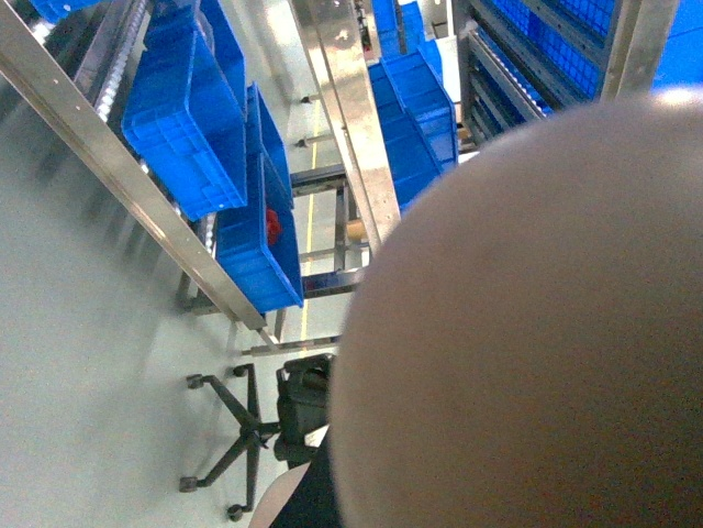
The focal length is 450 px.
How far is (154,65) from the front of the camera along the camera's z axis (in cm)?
111.9

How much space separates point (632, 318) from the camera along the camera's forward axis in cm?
5.6

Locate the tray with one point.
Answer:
(415, 123)

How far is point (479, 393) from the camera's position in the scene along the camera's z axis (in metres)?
0.061

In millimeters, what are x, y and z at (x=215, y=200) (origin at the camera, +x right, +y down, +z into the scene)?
(-371, -183, 1106)

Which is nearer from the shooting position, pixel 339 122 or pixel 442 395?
pixel 442 395

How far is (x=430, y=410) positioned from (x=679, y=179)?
0.048 m

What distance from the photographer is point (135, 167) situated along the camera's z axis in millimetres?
960

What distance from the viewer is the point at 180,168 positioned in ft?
3.380

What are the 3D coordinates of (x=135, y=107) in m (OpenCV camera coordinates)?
(-0.526, -0.384, 1.011)

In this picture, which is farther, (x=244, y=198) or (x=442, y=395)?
(x=244, y=198)

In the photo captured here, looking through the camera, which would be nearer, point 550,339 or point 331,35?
point 550,339

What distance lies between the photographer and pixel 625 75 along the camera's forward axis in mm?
814

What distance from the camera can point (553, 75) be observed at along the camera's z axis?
3.754 feet

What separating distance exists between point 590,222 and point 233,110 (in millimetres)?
1431

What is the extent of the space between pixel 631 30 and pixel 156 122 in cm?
96.5

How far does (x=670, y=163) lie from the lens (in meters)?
0.063

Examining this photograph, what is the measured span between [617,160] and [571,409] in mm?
38
